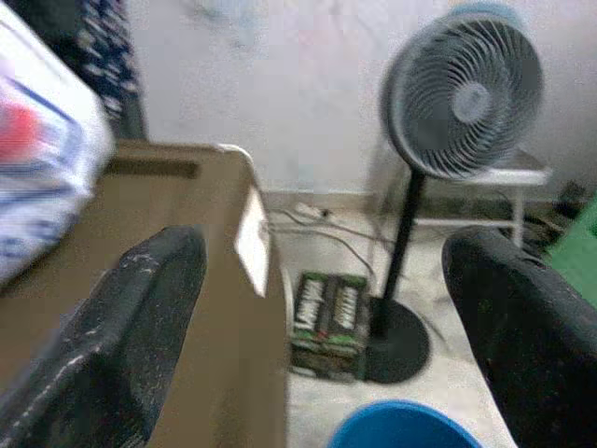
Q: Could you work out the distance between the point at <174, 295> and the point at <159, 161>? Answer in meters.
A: The point at <174, 295> and the point at <159, 161> sit about 0.264 m from each other.
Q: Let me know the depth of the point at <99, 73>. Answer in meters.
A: Measured from the camera, the point at <99, 73> is 0.787 m away.
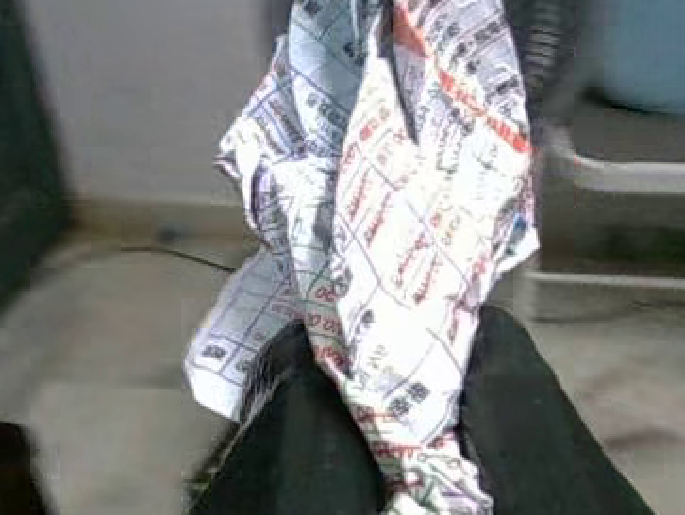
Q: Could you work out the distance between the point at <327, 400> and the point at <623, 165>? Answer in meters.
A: The point at <327, 400> and the point at <623, 165> sit about 0.995 m from each other.
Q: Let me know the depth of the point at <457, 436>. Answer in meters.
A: Measured from the camera, the point at <457, 436> is 0.064 m away.
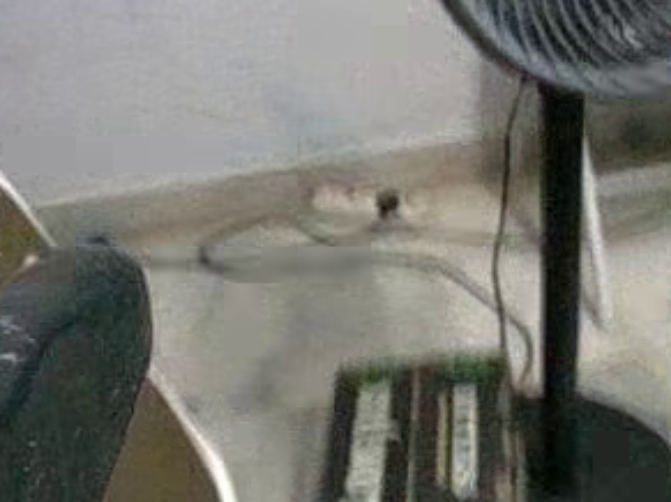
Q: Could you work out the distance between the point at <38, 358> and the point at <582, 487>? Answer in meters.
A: The point at <38, 358> and the point at <582, 487> sit about 0.989 m from each other.
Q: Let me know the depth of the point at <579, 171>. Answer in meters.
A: Measured from the camera, the point at <579, 171> is 0.795 m away.
